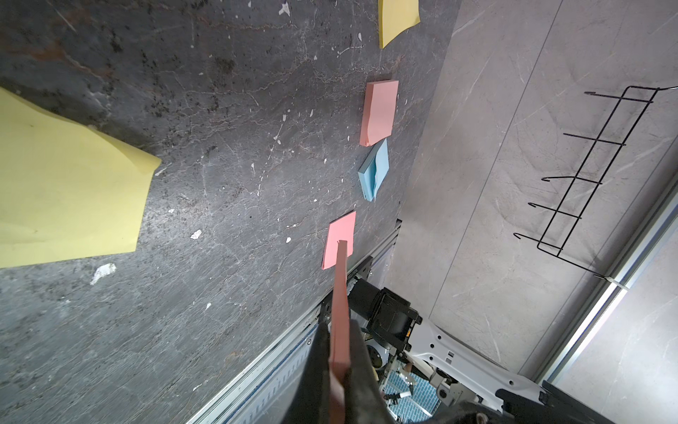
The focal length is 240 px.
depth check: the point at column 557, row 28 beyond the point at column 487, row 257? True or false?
False
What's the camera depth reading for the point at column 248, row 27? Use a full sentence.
Along the camera's viewing axis, the point at column 248, row 27 is 15.3 centimeters out.
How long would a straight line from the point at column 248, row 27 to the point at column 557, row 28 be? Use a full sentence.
From the point at column 248, row 27 to the point at column 557, row 28 it is 64.3 centimeters.
